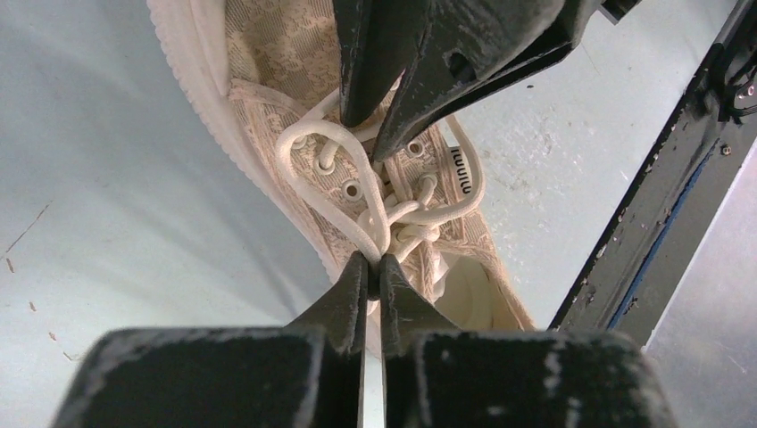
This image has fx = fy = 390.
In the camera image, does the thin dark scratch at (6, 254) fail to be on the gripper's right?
Yes
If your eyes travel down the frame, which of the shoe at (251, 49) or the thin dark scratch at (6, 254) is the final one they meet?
The thin dark scratch
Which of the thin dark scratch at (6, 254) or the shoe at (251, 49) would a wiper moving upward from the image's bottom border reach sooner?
The thin dark scratch
